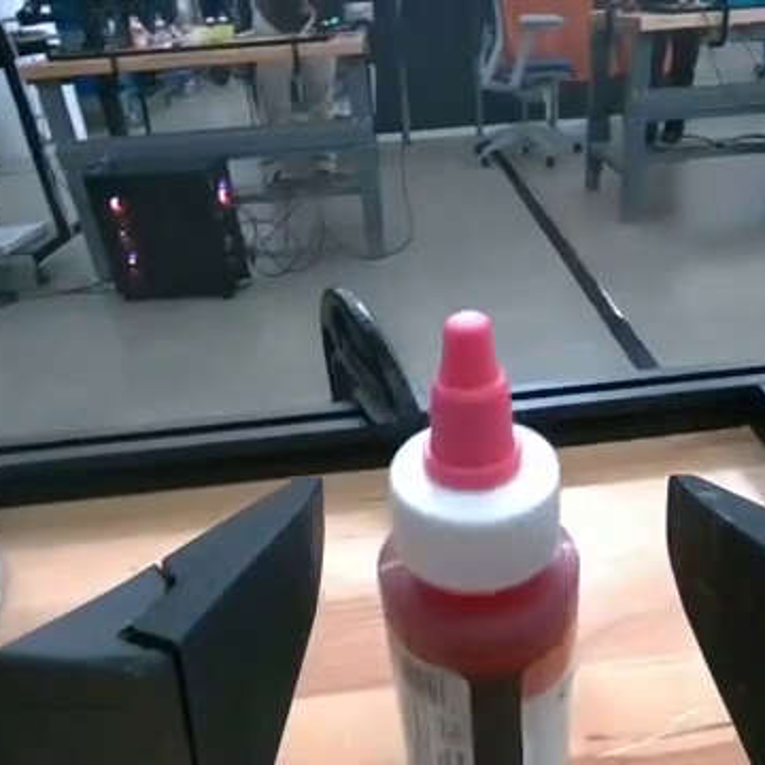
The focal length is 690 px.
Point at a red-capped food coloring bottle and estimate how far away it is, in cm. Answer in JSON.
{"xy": [477, 553], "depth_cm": 10.2}
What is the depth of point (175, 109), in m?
2.985
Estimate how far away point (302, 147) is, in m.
2.603
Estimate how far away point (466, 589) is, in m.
0.105
